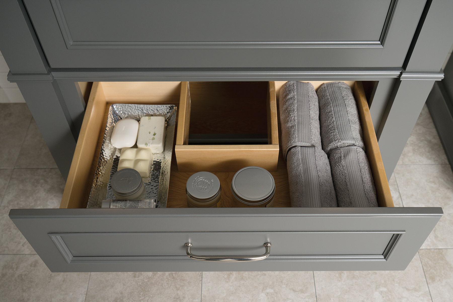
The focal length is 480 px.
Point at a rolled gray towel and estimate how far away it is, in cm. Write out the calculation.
Pixel: (299, 116)
Endpoints: (297, 82), (300, 145)
Span in the image = √((300 − 297)² + (145 − 82)²) = 63 px
Real span ≈ 13.1 cm
Distance from the camera = focal length × real span ÷ span in the image = 480 × 13.1 ÷ 63 = 99.8 cm
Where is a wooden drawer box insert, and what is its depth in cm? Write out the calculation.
Pixel: (205, 154)
Endpoints: (80, 133), (375, 140)
Span in the image = √((375 − 80)² + (140 − 133)²) = 295 px
Real span ≈ 59.5 cm
Distance from the camera = focal length × real span ÷ span in the image = 480 × 59.5 ÷ 295 = 96.8 cm
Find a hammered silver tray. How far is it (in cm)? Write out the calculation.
Pixel: (113, 155)
Endpoints: (100, 208), (157, 105)
Span in the image = √((157 − 100)² + (208 − 105)²) = 118 px
Real span ≈ 24.1 cm
Distance from the camera = focal length × real span ÷ span in the image = 480 × 24.1 ÷ 118 = 98.0 cm
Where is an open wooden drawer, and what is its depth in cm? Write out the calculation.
Pixel: (225, 224)
Endpoints: (12, 211), (431, 227)
Span in the image = √((431 − 12)² + (227 − 211)²) = 419 px
Real span ≈ 74.7 cm
Distance from the camera = focal length × real span ÷ span in the image = 480 × 74.7 ÷ 419 = 85.6 cm
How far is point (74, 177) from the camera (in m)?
0.891
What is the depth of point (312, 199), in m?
0.886
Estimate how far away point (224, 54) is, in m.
0.861
